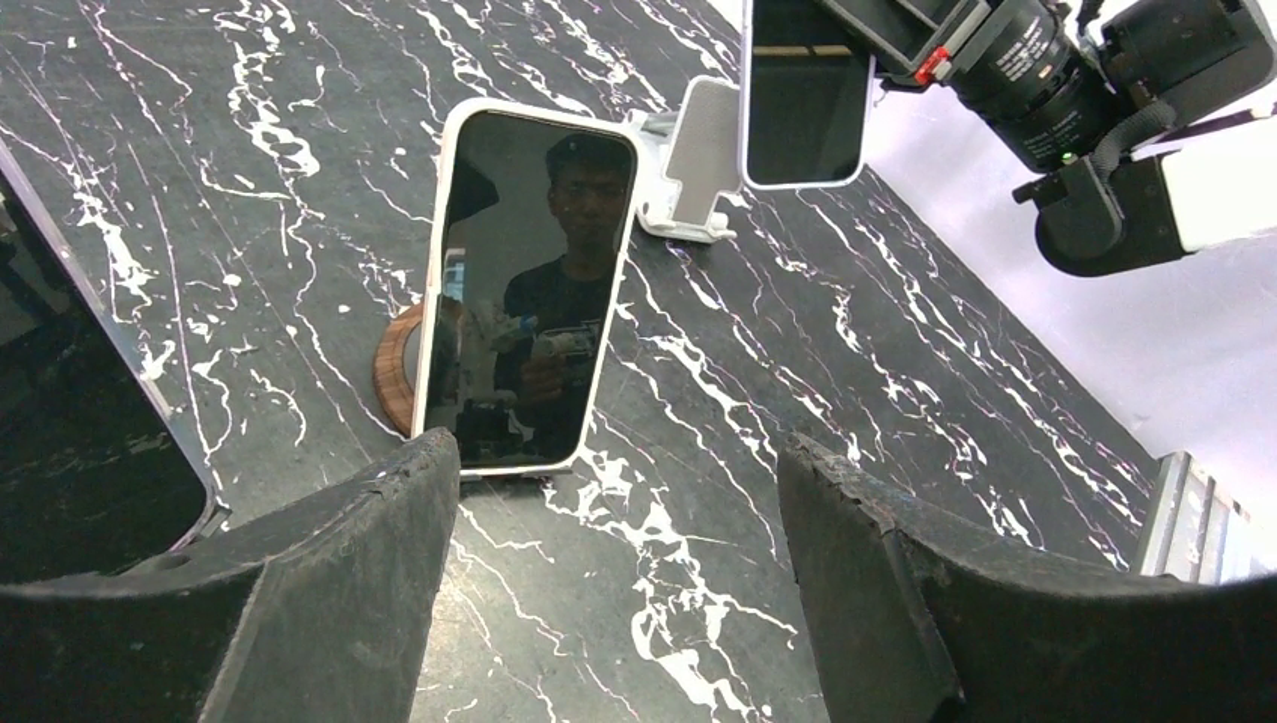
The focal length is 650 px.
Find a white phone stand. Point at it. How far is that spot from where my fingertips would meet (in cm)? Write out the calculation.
Where the fingertips would meet: at (616, 445), depth ≈ 14.9 cm
White phone stand: at (688, 136), depth ≈ 41.3 cm
Ahead = object depth − fingertip depth = 41.3 − 14.9 = 26.4 cm
Right of the fingertips ≈ 4.2 cm
Down from the fingertips ≈ -16.5 cm
Total distance = √(ahead² + right² + down²) = √(26.4² + 4.2² + (-16.5)²) = 31.4 cm
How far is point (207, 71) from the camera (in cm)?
35.8
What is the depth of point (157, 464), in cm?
19.5
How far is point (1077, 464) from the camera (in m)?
0.531
